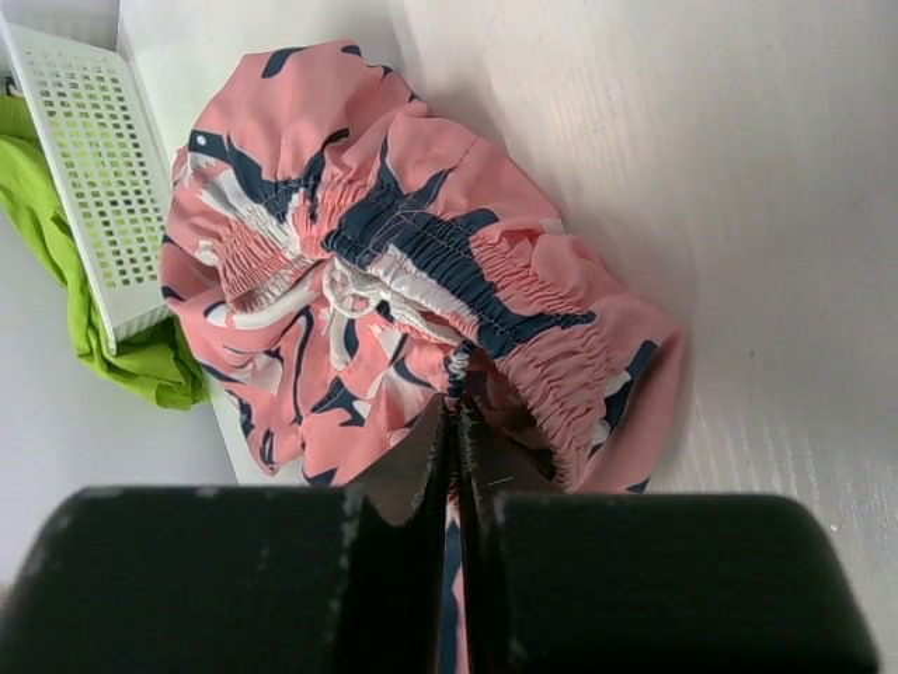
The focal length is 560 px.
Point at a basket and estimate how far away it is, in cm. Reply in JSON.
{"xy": [91, 169], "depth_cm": 55.4}
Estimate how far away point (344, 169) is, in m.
0.198
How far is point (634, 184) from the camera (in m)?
0.178
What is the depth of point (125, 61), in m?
0.590
